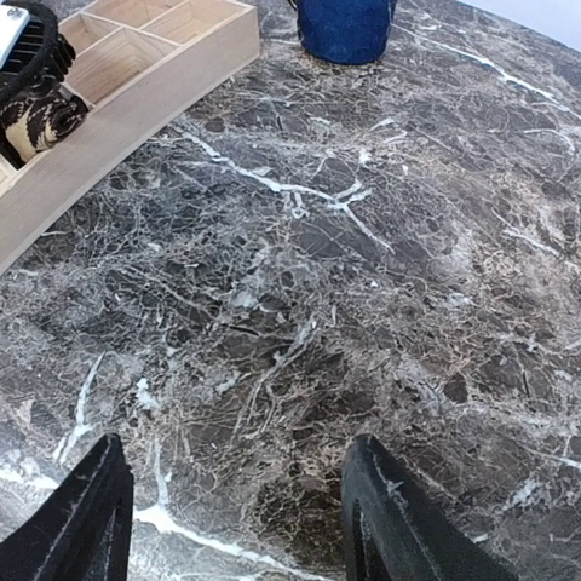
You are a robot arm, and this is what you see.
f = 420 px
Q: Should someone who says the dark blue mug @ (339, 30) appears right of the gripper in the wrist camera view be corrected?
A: no
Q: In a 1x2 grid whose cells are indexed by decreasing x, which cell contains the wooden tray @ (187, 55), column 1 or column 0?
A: column 1
